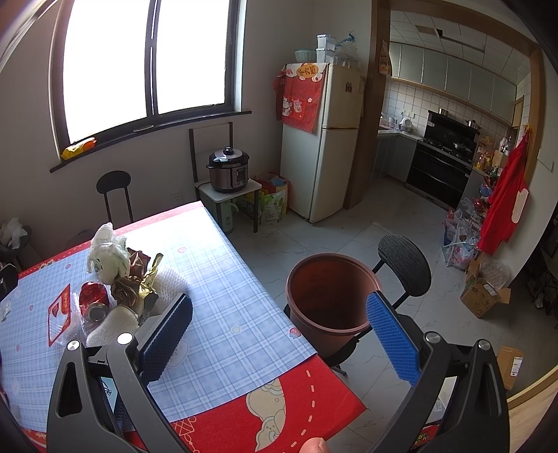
The rice cooker near column 228, row 170 has a depth from the camera of 133 cm.
Seen from the camera, the fridge near column 323, row 139 lies at a depth of 146 cm.
Relative to the camera, the brown bin near column 329, row 296 sits at a depth of 68 cm.
Of the two, the blue checked cloth near column 223, row 279 and the black chair near column 404, row 267, the farther is the black chair.
The point at column 303, row 241 appears at a camera distance of 175 cm.
In the comparison between the point at column 188, row 245 and the point at column 281, row 156, the closer to the camera is the point at column 188, row 245.
